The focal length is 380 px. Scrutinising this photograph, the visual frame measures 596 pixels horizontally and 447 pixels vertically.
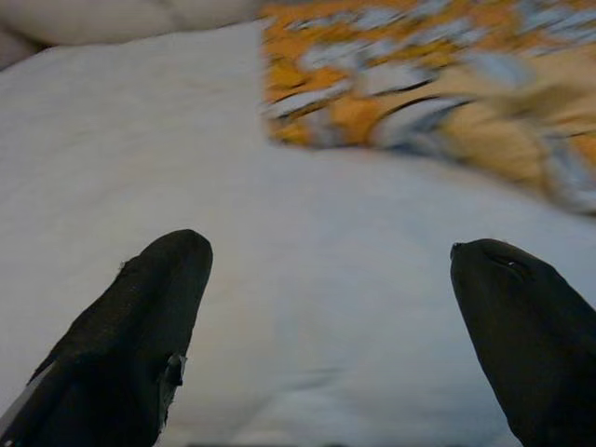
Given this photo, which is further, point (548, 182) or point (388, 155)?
point (388, 155)

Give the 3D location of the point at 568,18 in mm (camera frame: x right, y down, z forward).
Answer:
(565, -434, 801)

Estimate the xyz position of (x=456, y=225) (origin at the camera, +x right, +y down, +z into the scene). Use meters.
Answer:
(0.152, 0.003, 0.372)

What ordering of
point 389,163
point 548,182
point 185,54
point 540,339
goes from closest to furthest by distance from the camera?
point 540,339
point 548,182
point 389,163
point 185,54

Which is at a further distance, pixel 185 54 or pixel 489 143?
pixel 185 54

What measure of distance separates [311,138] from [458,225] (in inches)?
9.19

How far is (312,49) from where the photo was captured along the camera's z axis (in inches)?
31.86

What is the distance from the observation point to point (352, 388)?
28.7 cm

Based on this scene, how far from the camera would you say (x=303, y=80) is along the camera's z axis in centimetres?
67.5

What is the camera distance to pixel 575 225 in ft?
1.155

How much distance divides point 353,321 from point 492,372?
0.236 metres

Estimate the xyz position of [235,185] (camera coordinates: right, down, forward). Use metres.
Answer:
(-0.081, -0.046, 0.466)

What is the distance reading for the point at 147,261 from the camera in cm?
8.0

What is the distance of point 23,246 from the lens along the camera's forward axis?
42.3 cm

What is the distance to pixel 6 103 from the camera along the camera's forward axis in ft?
2.665

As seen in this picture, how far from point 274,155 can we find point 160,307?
454mm

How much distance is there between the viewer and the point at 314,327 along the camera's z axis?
313mm

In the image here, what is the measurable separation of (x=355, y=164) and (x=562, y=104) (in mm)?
261

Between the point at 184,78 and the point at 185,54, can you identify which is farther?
the point at 185,54

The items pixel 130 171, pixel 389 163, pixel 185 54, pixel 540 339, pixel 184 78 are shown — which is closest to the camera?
pixel 540 339

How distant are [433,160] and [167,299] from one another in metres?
0.435

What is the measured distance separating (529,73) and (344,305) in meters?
0.432

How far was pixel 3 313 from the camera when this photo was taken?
353 mm
